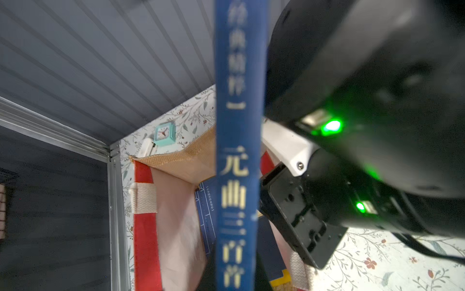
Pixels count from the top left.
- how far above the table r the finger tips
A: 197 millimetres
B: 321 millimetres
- B
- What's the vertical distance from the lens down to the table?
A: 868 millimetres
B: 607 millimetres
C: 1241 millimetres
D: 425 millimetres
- D
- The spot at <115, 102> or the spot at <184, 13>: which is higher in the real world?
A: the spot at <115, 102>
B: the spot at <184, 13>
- B
